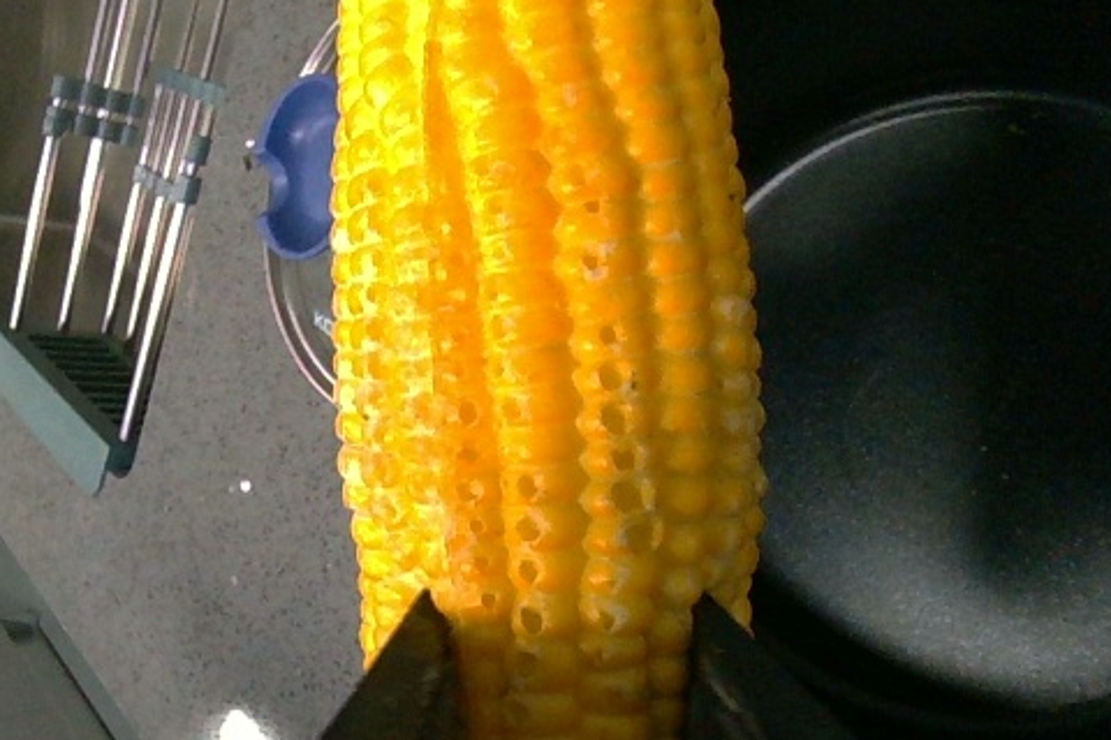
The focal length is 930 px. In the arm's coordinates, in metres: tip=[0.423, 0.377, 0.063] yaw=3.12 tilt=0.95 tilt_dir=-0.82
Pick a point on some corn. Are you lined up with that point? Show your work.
Corn: pixel (549, 415)
Going straight down, the gripper lands at: (534, 604)
Error right in the image ≈ 0.010 m
Error up in the image ≈ 0.019 m
Image right, in the arm's axes = (cos(yaw), sin(yaw)) = (cos(3.12), sin(3.12)) = (-1.000, 0.022)
Image up, in the arm's axes = (-sin(yaw), cos(yaw)) = (-0.022, -1.000)
Move = error right * image right + error up * image up = 0.010 * (-1.000, 0.022) + 0.019 * (-0.022, -1.000) = (-0.010, -0.019) m
Target = tip + move = (0.423, 0.377) + (-0.010, -0.019) = (0.413, 0.358) m
Distance to move = sqrt((-0.010)^2 + (-0.019)^2) = 0.021 m
Lined up (within 0.02 m)? 0.021 >= 0.02, so no
